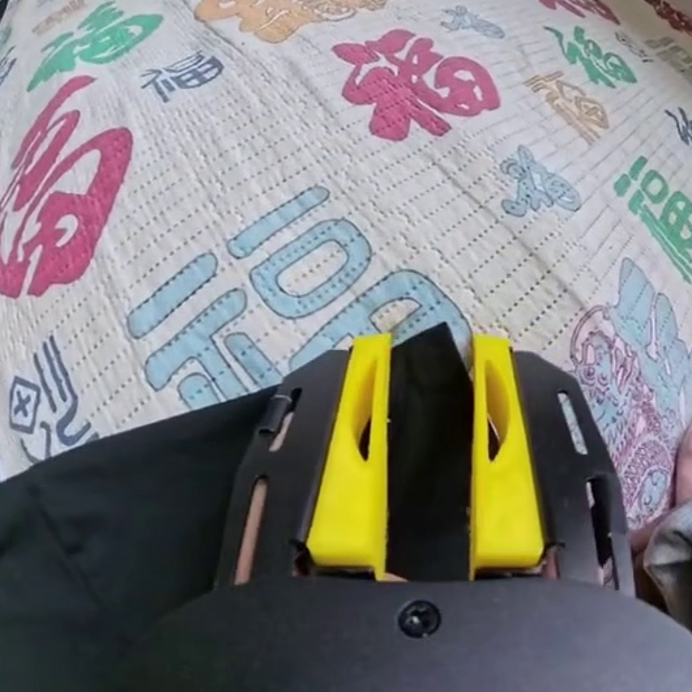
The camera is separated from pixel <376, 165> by 26 cm.
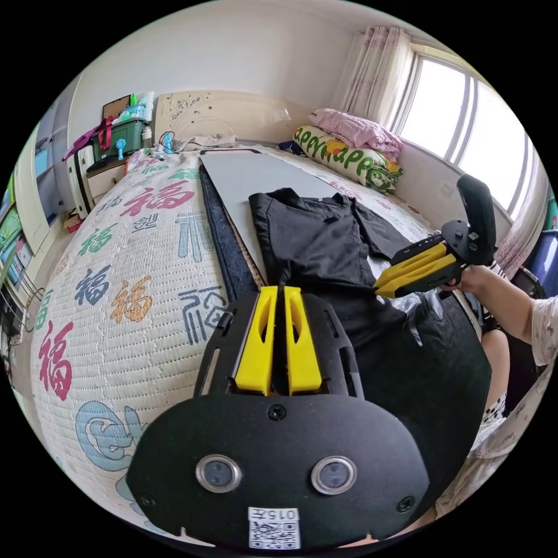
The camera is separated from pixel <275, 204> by 39 cm.
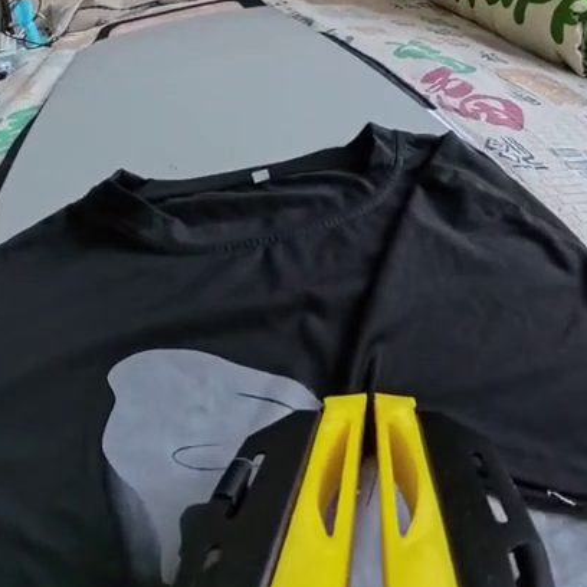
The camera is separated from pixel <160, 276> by 32 cm.
